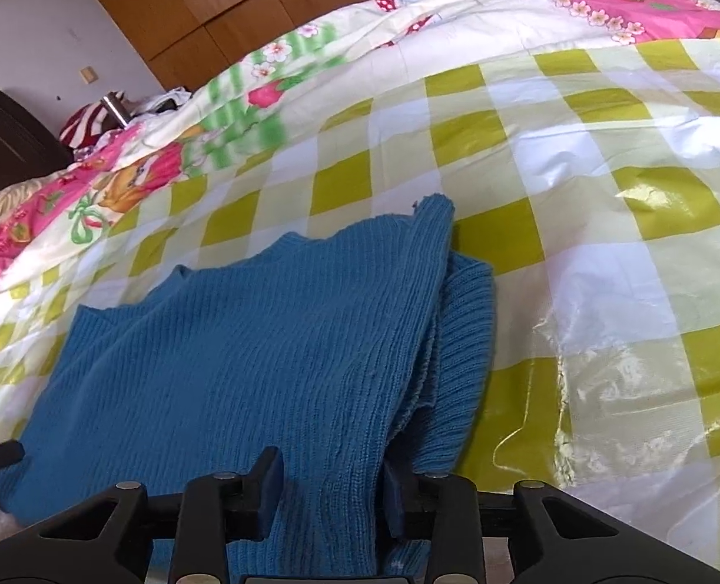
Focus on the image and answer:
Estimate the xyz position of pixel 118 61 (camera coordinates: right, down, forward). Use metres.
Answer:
(-1.218, -1.267, 1.829)

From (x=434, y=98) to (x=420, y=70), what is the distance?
0.228 ft

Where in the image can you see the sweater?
(239, 356)

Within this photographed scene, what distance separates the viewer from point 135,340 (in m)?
0.276

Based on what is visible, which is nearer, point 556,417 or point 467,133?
point 556,417

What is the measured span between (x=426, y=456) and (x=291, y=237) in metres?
0.212

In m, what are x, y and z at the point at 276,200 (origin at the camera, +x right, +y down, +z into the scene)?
(-0.073, -0.082, 0.380)

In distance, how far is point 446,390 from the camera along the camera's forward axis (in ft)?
0.550

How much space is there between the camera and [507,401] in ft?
0.559

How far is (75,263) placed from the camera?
0.565 m

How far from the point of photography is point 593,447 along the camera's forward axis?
0.142 meters

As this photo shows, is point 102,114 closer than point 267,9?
Yes

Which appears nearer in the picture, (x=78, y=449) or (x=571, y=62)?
(x=78, y=449)

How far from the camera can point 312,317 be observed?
229 mm

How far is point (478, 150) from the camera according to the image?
290 millimetres

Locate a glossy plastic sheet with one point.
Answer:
[622, 356]

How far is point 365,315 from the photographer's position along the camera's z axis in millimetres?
196

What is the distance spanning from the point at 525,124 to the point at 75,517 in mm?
325

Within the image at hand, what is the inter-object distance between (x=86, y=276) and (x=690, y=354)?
61.6 centimetres

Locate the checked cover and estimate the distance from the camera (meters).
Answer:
[593, 139], 0.245 meters
